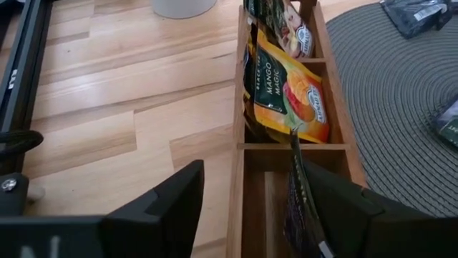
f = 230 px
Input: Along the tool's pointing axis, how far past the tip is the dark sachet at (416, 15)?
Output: 0.193 m along the approach axis.
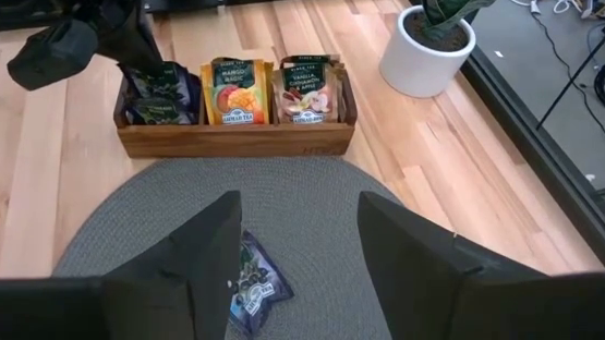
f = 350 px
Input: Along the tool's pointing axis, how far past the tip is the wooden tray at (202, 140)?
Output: 0.257 m along the approach axis.
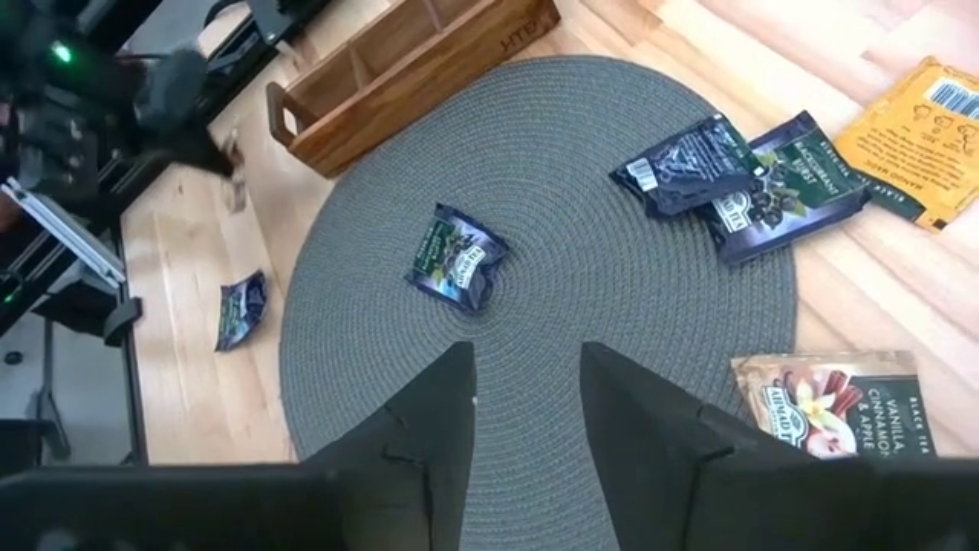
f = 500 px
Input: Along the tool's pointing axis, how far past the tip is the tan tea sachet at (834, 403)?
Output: 0.099 m along the approach axis.
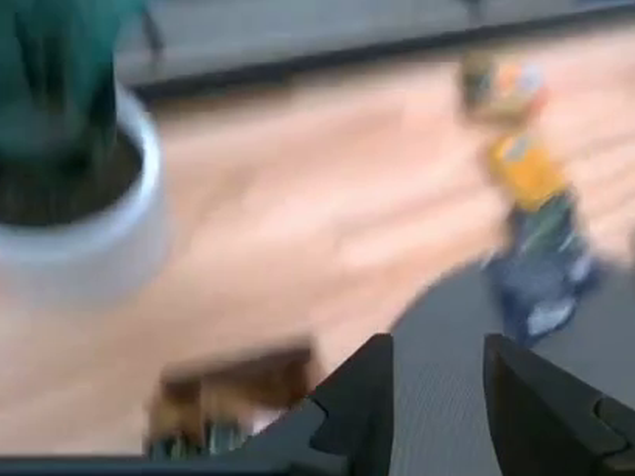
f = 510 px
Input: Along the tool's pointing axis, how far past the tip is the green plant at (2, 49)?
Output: 0.072 m along the approach axis.
